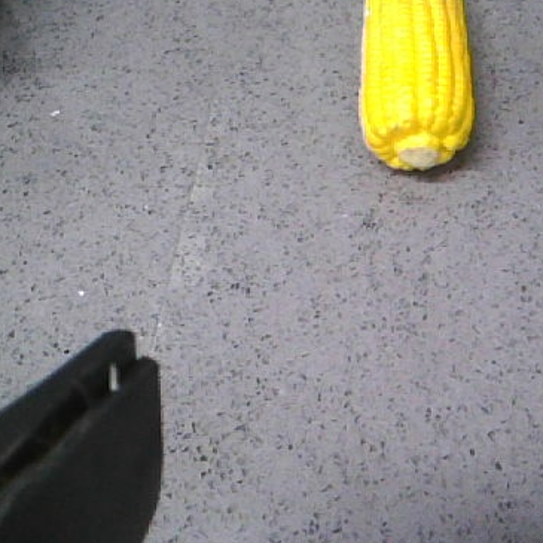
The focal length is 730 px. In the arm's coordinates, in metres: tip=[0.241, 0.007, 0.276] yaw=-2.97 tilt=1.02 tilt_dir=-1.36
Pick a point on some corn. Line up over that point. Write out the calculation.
Corn: at (415, 97)
Spot straight below the gripper: below the picture
Error right in the picture ≈ 0.008 m
Error up in the picture ≈ 0.172 m
Picture right, in the arm's axes = (cos(yaw), sin(yaw)) = (cos(-2.97), sin(-2.97)) = (-0.985, -0.171)
Picture up, in the arm's axes = (-sin(yaw), cos(yaw)) = (0.171, -0.985)
Move = error right × picture right + error up × picture up = 0.008 × (-0.985, -0.171) + 0.172 × (0.171, -0.985) = (0.022, -0.171) m
New position = tip + move = (0.241, 0.007) + (0.022, -0.171) = (0.263, -0.164) m
Length of the move = √(0.022² + (-0.171)²) = 0.172 m
Lined up already (within 0.02 m)? 0.172 ≥ 0.02, so no
